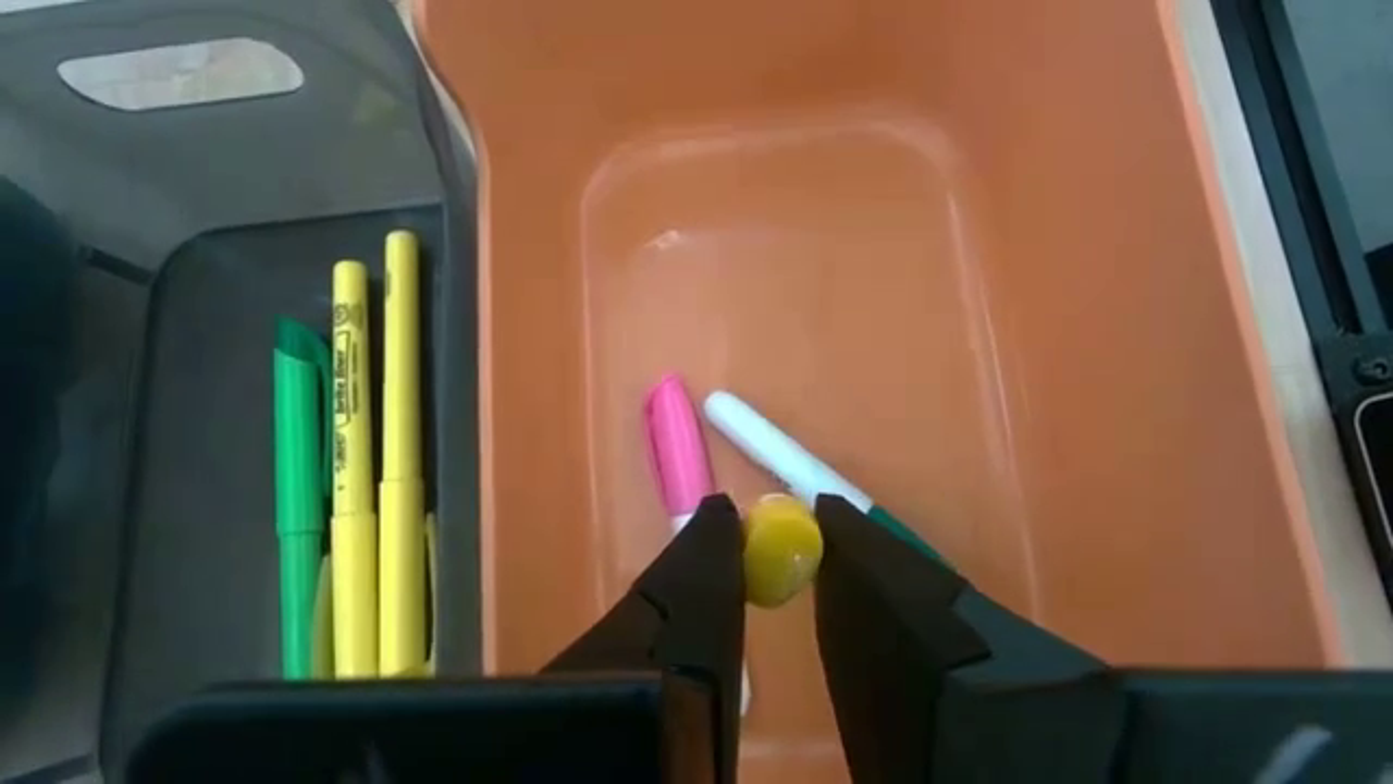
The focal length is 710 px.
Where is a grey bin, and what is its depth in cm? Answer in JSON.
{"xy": [196, 262], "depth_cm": 22.6}
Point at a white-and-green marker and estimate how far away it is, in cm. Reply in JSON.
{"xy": [789, 462], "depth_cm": 18.5}
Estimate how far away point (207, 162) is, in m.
0.196
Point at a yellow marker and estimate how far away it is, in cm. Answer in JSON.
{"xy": [782, 547], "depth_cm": 9.2}
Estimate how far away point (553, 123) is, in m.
0.189
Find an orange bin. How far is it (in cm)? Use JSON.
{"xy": [1089, 329], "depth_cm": 15.6}
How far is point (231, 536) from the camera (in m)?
0.205
